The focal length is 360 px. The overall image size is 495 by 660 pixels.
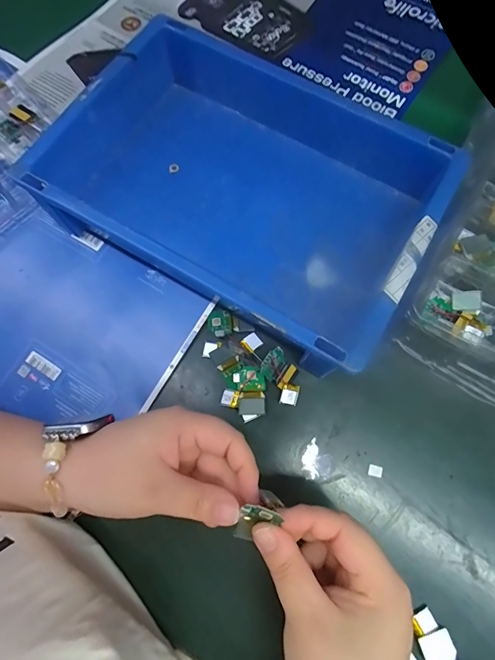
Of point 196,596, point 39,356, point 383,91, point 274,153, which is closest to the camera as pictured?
point 196,596

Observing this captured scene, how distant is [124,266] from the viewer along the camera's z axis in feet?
1.081

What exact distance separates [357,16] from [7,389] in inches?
21.32

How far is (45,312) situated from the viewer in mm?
328

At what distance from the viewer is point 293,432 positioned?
11.53 inches

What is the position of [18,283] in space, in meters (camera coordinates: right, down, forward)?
(-0.211, -0.043, 0.333)

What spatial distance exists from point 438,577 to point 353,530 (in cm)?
12.6

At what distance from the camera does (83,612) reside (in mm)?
195

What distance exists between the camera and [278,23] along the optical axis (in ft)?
1.386

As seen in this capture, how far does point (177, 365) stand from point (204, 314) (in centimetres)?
4.9

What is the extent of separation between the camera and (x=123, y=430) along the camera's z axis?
0.233 meters

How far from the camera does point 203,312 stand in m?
0.313

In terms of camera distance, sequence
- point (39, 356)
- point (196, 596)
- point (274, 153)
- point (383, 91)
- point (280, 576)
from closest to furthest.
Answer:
1. point (280, 576)
2. point (196, 596)
3. point (39, 356)
4. point (274, 153)
5. point (383, 91)

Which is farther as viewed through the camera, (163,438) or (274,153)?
(274,153)

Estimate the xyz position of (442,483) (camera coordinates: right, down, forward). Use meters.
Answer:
(0.153, 0.120, 0.283)

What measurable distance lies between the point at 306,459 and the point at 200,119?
33.6cm

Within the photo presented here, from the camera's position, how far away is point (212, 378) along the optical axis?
0.304m

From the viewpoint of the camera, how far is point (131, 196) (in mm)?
324

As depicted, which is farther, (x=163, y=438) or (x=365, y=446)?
(x=365, y=446)

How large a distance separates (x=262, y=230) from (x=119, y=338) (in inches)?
6.26

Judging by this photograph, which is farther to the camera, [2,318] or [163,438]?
[2,318]

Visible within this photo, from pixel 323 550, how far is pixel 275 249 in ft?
0.757

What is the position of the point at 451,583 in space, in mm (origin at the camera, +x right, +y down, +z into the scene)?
(149, 186, 265)
